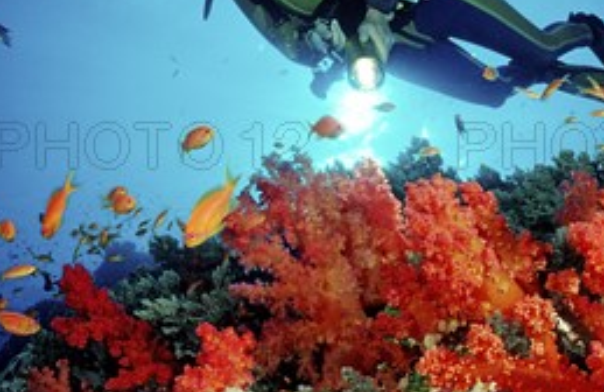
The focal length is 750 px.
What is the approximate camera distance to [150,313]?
581 centimetres

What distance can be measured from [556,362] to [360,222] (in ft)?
5.68

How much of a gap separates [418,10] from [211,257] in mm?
3824

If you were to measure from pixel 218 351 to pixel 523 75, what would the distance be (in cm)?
657

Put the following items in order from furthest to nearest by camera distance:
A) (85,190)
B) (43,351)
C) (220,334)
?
(85,190) > (43,351) > (220,334)

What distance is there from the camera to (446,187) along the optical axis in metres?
3.80

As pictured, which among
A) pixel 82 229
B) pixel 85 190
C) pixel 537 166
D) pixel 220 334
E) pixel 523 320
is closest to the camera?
pixel 523 320

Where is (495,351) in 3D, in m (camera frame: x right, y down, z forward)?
(0.78, 0.63, 3.17)

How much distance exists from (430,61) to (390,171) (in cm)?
141

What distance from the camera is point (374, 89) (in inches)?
271

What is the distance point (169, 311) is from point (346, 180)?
1879mm

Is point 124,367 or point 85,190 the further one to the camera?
point 85,190

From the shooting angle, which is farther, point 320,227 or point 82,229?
point 82,229

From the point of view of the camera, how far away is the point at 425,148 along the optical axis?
9.32 m

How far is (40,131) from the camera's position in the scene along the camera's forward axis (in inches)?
1819

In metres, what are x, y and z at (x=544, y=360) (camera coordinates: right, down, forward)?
(0.97, 0.67, 3.19)

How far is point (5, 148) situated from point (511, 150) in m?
32.7

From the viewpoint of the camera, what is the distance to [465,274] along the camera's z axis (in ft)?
12.1

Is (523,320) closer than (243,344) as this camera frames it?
Yes

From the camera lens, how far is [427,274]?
375 cm

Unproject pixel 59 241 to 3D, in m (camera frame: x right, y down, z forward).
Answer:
(-19.66, 3.67, 59.07)

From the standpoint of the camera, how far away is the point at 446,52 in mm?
9213

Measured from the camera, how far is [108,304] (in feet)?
18.6
